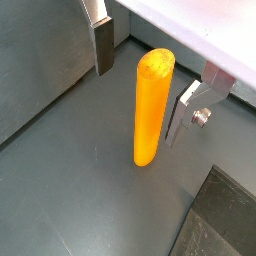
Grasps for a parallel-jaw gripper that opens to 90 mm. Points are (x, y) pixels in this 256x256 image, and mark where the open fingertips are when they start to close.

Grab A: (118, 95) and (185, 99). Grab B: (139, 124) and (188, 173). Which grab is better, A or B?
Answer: A

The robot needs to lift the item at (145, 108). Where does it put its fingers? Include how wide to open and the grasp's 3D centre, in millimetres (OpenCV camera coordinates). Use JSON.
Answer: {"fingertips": [[133, 84], [172, 122]], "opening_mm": 47, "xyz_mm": [24, -18, 140]}

